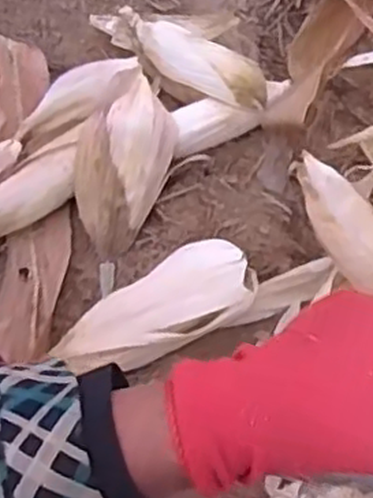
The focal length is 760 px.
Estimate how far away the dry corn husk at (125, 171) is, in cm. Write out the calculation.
Endpoints: (141, 73), (104, 297)
Actual size ≈ 24.6 cm
Size in pixels = √((141 − 104)² + (297 − 73)²) = 227 px
Distance from the camera = focal length × actual size ÷ size in pixels = 760 × 24.6 ÷ 227 = 82.4 cm
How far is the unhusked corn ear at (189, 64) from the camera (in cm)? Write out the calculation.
Endpoints: (89, 17), (268, 100)
Actual size ≈ 22.6 cm
Size in pixels = √((268 − 89)² + (100 − 17)²) = 197 px
Distance from the camera = focal length × actual size ÷ size in pixels = 760 × 22.6 ÷ 197 = 87.2 cm
